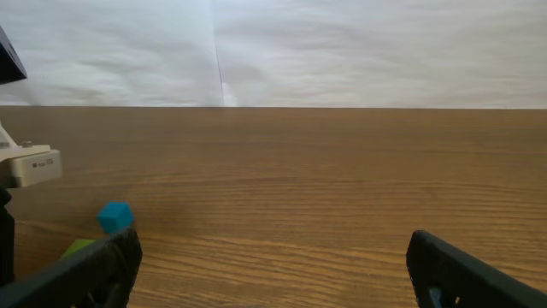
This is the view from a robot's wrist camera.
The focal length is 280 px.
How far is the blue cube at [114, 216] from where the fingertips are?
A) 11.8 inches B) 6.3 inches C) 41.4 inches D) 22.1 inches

A) 11.8 inches

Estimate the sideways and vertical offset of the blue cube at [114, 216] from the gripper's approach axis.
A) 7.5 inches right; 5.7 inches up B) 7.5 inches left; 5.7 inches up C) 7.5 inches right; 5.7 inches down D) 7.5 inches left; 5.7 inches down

D) 7.5 inches left; 5.7 inches down

